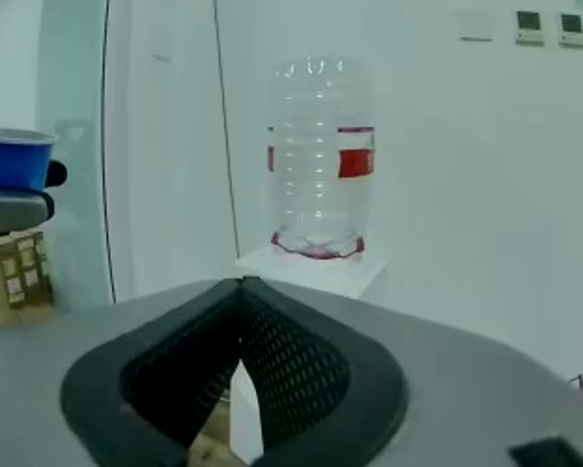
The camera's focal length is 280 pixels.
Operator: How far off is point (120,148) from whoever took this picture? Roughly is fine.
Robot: The camera is 76 centimeters from point (120,148).
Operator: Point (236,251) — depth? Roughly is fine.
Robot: Its depth is about 101 centimeters.
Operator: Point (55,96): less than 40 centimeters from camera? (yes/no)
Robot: no
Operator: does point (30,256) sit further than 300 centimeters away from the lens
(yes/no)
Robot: no
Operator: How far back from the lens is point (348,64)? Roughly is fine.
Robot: That's 50 centimeters.
